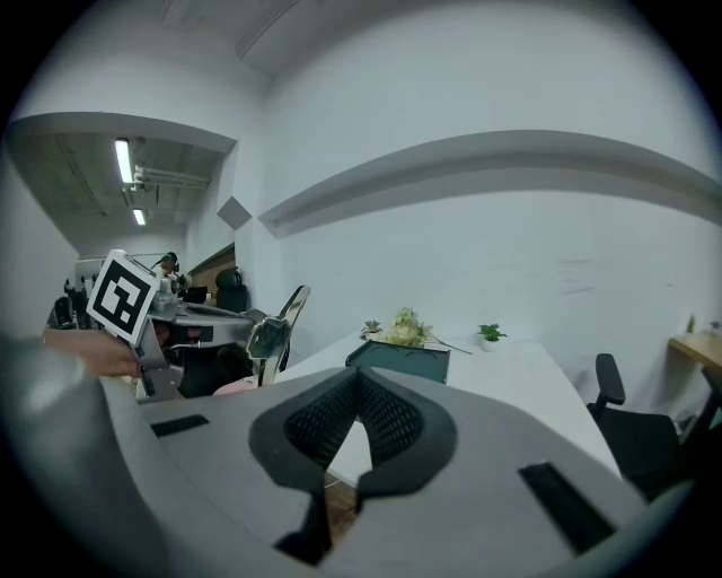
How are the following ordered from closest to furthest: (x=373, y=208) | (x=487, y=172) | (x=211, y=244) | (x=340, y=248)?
(x=487, y=172), (x=373, y=208), (x=340, y=248), (x=211, y=244)

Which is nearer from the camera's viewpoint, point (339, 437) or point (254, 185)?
point (339, 437)

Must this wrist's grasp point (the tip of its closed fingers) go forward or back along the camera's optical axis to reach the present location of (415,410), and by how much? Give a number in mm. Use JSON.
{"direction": "back", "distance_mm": 46}

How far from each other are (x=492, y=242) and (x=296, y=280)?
3.534 ft

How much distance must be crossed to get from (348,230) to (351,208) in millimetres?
116

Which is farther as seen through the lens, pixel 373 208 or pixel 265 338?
pixel 373 208

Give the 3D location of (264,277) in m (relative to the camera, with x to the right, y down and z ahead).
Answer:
(-0.681, -0.066, 1.090)

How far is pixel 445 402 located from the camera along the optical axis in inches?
2.50

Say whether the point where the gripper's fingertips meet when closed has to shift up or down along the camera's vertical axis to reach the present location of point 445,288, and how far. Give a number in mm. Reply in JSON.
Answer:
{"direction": "up", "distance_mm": 46}

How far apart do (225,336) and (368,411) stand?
7.02 inches

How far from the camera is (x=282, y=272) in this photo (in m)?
1.16

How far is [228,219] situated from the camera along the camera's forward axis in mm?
1105

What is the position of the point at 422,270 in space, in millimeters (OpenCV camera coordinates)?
(242, -66, 667)

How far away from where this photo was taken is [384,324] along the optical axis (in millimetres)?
708

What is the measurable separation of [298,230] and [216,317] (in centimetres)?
99.1

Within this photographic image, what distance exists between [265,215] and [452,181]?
3.586 ft

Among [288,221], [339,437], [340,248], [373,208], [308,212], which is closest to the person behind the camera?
[339,437]

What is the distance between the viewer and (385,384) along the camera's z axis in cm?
8.2

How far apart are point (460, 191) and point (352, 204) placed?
1.632 ft

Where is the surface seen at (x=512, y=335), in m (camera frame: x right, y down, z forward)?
(0.560, 0.184, 0.503)

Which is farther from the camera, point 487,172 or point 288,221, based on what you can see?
point 288,221

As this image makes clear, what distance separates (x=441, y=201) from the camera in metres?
0.59

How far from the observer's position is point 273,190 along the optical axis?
89.8 centimetres

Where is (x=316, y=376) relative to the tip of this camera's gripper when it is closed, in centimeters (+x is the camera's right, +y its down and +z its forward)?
(-2.0, 0.0, -1.4)

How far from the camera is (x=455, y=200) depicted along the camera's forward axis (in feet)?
1.86

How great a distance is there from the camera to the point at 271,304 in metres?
1.12

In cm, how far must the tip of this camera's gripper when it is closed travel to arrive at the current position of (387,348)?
39.8
